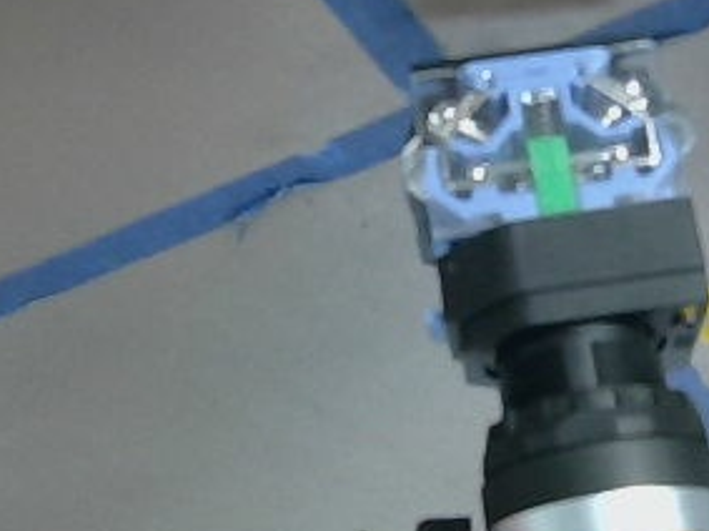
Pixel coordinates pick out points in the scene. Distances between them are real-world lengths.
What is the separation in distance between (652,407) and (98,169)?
0.360 feet

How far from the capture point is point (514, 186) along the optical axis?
14.6 cm

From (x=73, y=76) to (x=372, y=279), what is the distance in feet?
0.248

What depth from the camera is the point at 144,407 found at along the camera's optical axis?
0.277 m

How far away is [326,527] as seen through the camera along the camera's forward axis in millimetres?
347

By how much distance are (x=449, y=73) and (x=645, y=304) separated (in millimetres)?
42

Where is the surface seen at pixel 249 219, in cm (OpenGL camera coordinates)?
(-1.9, 0.8, -21.9)

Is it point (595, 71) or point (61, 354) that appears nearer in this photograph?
point (595, 71)

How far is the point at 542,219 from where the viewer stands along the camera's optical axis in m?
0.141

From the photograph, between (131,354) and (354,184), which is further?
(131,354)

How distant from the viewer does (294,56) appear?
0.184m

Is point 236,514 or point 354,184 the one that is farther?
point 236,514

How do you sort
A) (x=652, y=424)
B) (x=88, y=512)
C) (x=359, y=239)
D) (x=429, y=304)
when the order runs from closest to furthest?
(x=652, y=424), (x=359, y=239), (x=429, y=304), (x=88, y=512)

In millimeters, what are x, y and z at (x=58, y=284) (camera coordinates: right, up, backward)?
(-55, -4, -233)

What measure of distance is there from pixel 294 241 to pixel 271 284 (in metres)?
0.015

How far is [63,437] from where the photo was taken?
287 millimetres

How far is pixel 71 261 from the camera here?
22.8 centimetres

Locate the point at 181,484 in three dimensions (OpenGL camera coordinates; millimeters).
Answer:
(-44, -57, -313)

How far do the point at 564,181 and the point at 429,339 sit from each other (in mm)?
117

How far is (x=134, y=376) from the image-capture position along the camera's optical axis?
0.265 meters

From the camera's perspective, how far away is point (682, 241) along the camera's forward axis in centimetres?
13.9

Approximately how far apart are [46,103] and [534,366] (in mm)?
94

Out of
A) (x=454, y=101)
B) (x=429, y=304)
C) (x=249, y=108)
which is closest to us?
(x=454, y=101)
